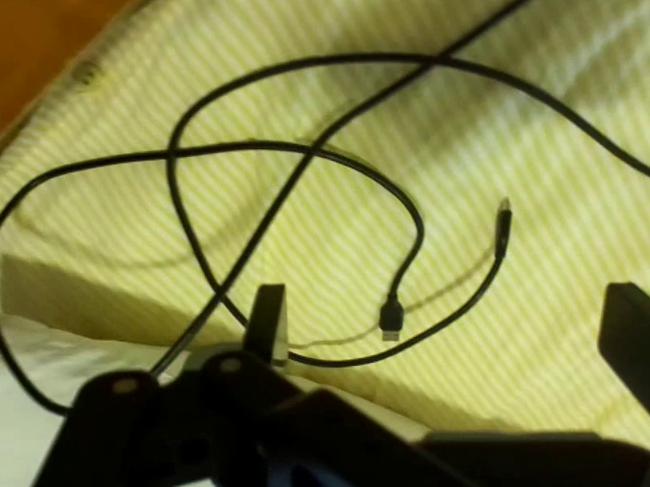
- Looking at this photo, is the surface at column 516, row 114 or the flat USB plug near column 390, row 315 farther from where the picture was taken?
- the flat USB plug near column 390, row 315
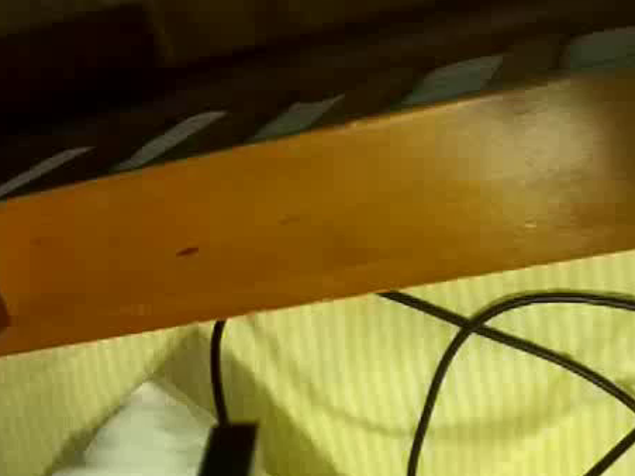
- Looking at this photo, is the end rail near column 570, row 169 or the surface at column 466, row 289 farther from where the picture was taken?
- the surface at column 466, row 289
